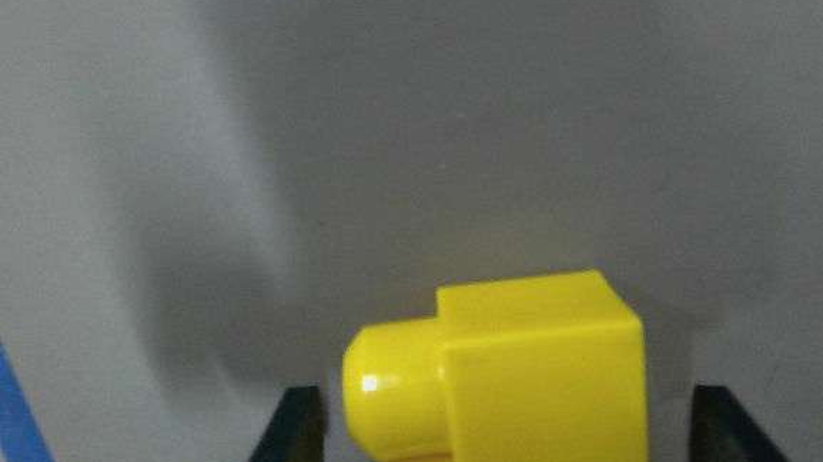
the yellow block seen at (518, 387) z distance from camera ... 12.4 cm
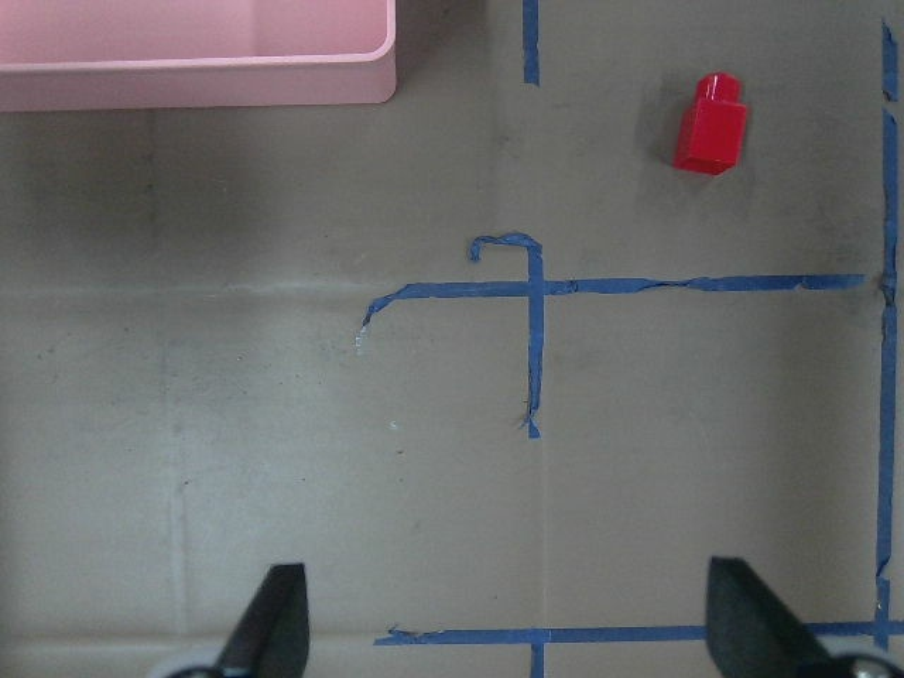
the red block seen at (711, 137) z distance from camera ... 40.6 cm
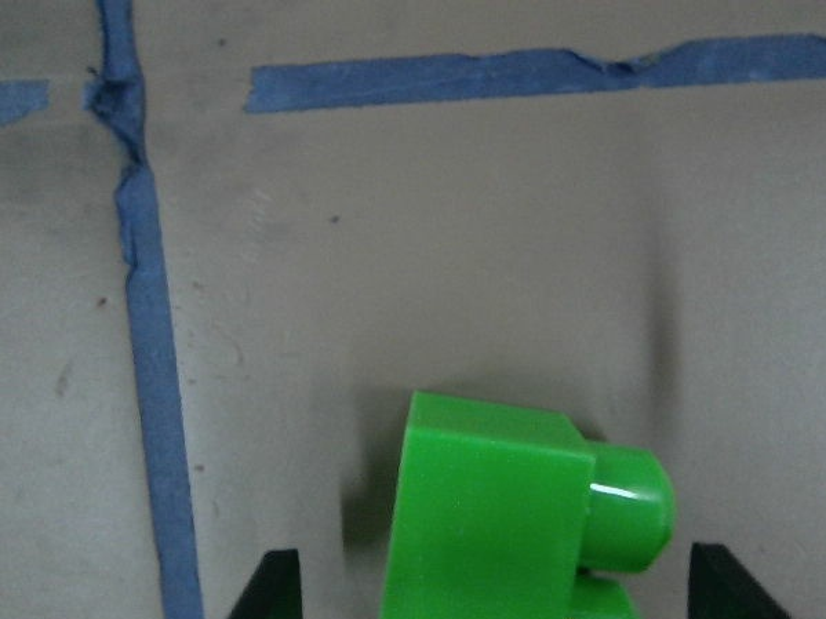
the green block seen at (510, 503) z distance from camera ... 12.4 cm
